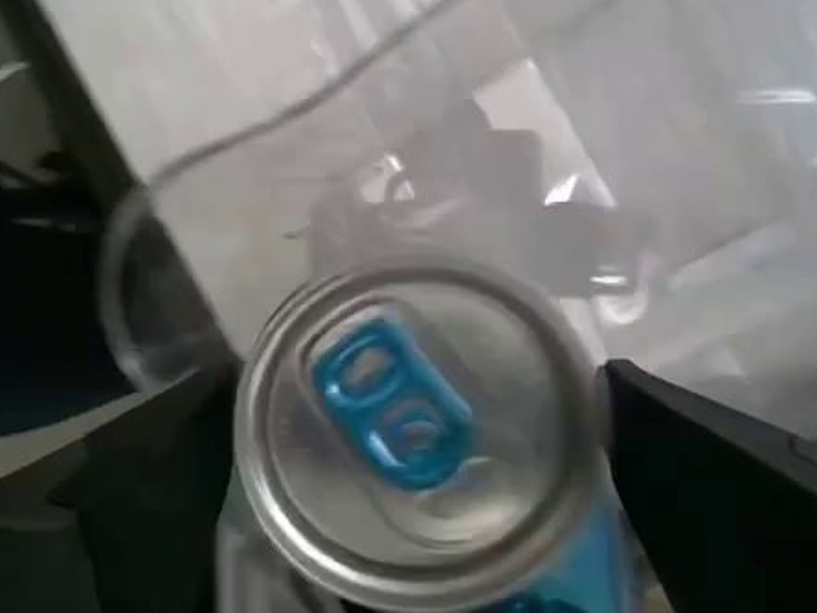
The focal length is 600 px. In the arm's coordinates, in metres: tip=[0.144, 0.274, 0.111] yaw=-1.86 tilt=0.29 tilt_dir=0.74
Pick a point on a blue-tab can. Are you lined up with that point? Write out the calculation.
Blue-tab can: at (421, 456)
Spot straight below the gripper: (420, 383)
Offset right in the picture ≈ 0.003 m
Offset up in the picture ≈ -0.006 m
Picture right, in the arm's axes = (cos(yaw), sin(yaw)) = (cos(-1.86), sin(-1.86)) = (-0.285, -0.958)
Picture up, in the arm's axes = (-sin(yaw), cos(yaw)) = (0.958, -0.285)
Move = offset right * picture right + offset up * picture up = 0.003 * (-0.285, -0.958) + (-0.006) * (0.958, -0.285) = (-0.007, -0.001) m
Target = tip + move = (0.144, 0.274) + (-0.007, -0.001) = (0.137, 0.273) m
Length of the move = sqrt((-0.007)^2 + (-0.001)^2) = 0.007 m
Lined up (within 0.02 m)? 0.007 < 0.02, so yes
